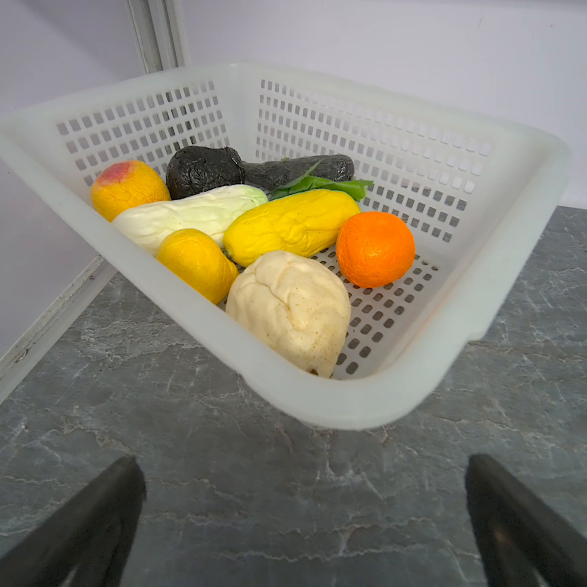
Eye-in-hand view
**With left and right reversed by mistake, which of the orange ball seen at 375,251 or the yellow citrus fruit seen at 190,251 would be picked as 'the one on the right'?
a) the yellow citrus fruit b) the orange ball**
a

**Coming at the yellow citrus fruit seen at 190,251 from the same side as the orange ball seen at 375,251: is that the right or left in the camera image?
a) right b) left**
a

